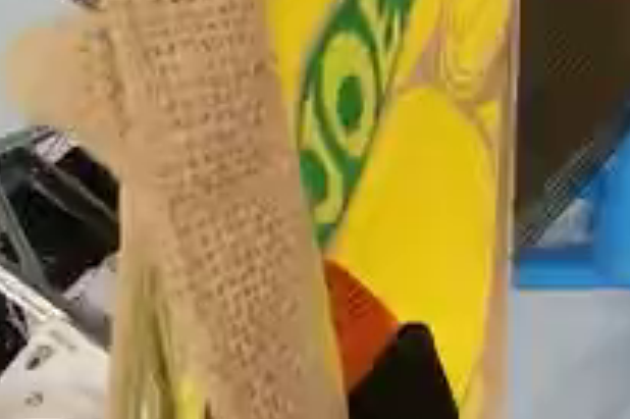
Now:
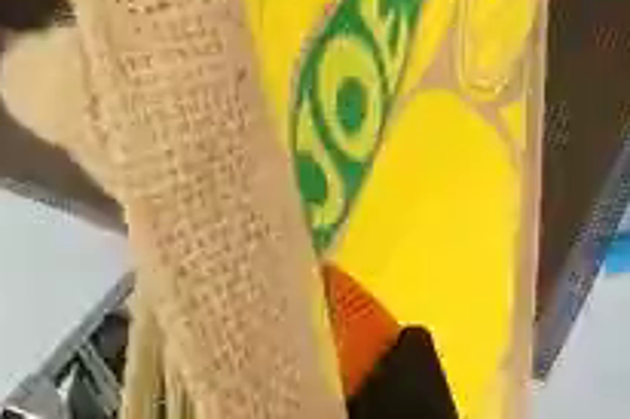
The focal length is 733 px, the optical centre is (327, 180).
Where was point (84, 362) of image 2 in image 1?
out of view
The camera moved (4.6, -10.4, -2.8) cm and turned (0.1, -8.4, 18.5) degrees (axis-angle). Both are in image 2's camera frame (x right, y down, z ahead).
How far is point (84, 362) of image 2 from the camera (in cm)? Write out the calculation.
Same point in image 1: out of view, so can't triangulate
Depth: about 76.1 cm
